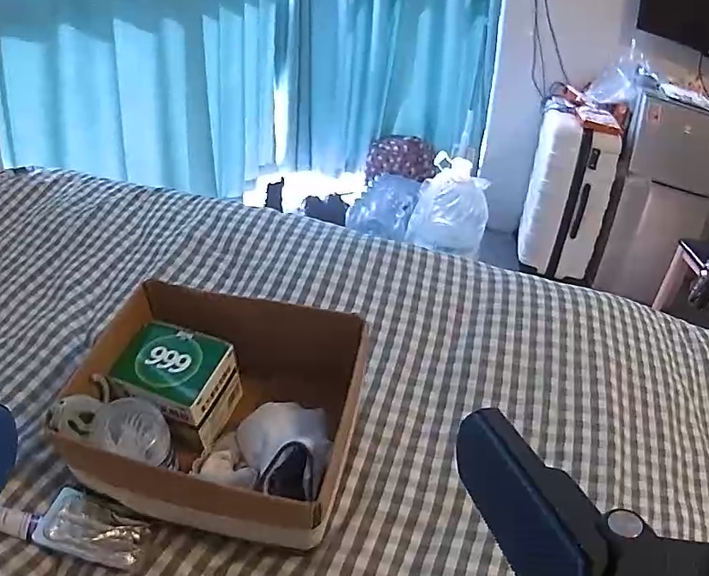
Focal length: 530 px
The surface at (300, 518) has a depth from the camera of 13.2 in.
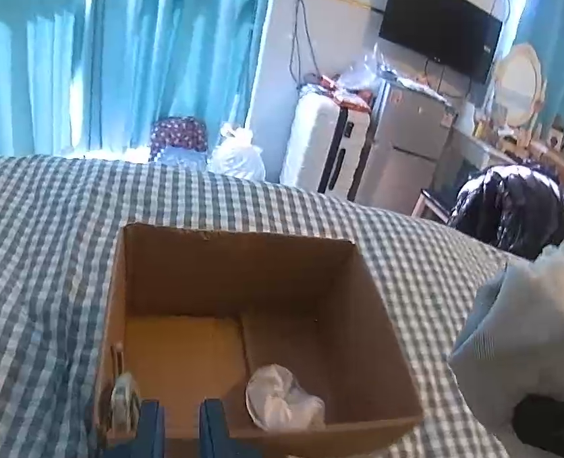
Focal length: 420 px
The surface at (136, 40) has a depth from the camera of 76.4 in.
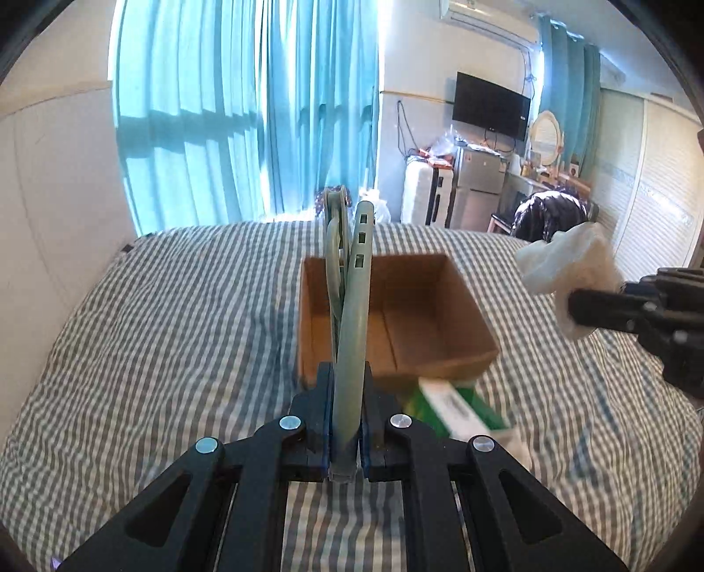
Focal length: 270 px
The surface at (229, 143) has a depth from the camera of 48.5 in.
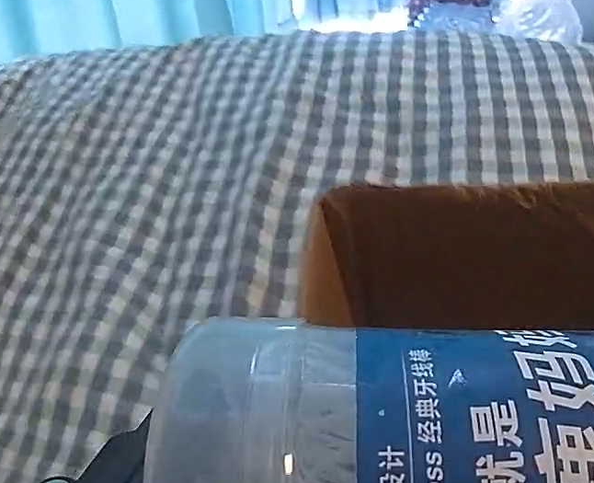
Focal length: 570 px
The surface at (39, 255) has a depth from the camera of 13.5 in.
